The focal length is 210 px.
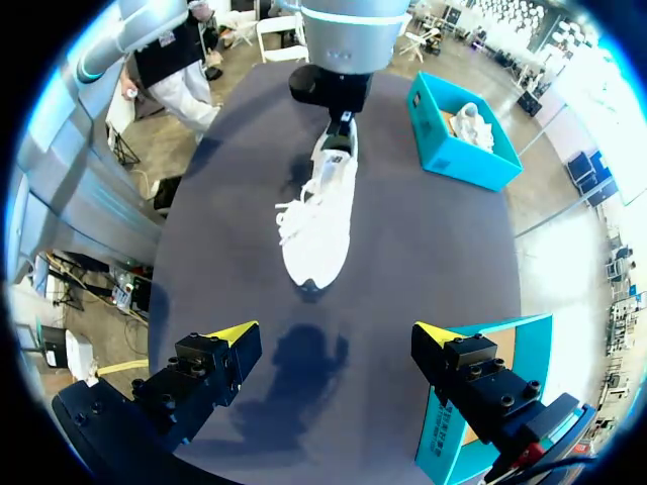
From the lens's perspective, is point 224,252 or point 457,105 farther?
point 457,105

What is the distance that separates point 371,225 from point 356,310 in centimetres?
18.1

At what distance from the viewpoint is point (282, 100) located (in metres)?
0.55

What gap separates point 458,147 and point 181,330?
75.0cm

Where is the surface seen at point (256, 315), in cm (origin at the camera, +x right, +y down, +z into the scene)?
(-15.4, 12.7, 36.9)

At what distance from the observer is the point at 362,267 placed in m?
0.42

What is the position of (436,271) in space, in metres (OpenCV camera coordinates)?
(0.220, 0.051, 0.438)

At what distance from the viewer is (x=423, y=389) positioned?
1.170 feet

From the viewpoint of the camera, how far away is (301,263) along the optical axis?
30.9cm

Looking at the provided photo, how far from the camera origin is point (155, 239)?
0.62 meters

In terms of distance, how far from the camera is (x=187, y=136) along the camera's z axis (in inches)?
53.47

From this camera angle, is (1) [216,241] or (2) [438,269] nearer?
(1) [216,241]

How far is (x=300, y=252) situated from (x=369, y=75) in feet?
0.86

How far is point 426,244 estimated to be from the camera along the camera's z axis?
45.5 centimetres

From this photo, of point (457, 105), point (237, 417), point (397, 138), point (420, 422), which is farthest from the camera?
point (457, 105)

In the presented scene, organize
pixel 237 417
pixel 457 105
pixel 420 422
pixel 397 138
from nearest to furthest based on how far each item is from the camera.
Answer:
pixel 237 417
pixel 420 422
pixel 397 138
pixel 457 105

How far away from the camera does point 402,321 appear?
15.66 inches

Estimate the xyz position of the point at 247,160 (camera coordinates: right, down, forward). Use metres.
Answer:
(-0.227, -0.222, 0.467)

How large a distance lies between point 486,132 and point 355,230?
1.825 feet

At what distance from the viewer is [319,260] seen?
1.014 feet

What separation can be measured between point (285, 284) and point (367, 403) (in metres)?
0.29

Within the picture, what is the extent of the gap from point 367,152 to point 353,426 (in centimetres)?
64.7
